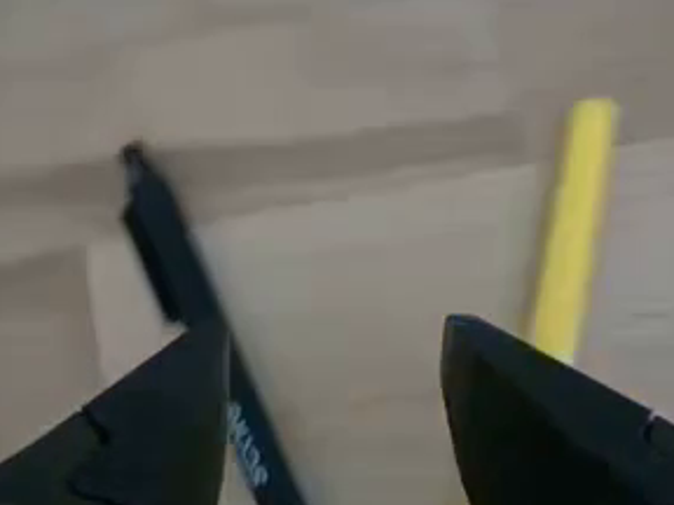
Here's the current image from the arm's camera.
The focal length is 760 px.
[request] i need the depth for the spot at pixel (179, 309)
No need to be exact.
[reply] Approximately 0.17 m
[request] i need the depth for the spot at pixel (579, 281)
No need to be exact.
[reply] Approximately 0.17 m
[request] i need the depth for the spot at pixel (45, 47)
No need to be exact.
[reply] Approximately 0.17 m
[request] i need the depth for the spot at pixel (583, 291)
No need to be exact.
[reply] Approximately 0.17 m
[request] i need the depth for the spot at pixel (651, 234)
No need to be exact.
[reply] Approximately 0.17 m
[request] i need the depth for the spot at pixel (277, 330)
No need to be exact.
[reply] Approximately 0.17 m
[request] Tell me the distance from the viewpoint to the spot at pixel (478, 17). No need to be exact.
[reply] Approximately 0.18 m
